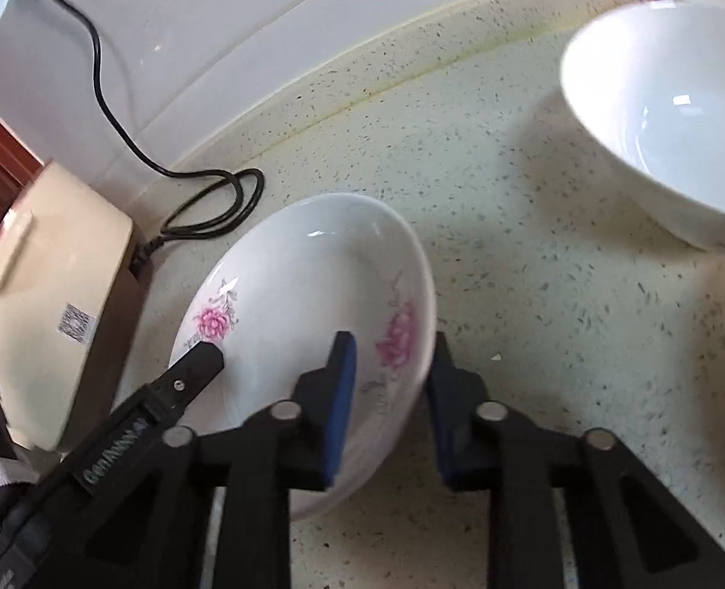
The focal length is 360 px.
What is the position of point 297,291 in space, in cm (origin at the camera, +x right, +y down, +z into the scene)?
(-3.3, -0.1, 18.6)

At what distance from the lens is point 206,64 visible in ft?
0.861

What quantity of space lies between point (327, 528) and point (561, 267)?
0.136 meters

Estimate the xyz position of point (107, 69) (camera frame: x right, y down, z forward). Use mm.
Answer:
(-275, -221, 253)

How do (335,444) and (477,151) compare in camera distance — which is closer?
(335,444)

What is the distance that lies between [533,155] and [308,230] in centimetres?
11.9

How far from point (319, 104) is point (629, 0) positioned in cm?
28.8

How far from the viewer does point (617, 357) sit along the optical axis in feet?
0.314

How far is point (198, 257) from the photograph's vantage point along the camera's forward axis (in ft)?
0.959

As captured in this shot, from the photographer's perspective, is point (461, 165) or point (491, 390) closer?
point (491, 390)

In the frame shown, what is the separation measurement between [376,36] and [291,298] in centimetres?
21.6

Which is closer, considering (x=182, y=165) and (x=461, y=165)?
(x=461, y=165)

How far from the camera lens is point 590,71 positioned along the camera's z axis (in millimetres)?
99

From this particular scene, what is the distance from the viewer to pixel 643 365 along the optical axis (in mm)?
89

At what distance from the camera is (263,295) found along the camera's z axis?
19.5 cm

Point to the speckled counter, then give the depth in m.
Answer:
[533, 295], 0.123 m

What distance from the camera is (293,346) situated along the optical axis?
17.5 centimetres

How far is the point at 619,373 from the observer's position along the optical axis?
9.3 centimetres
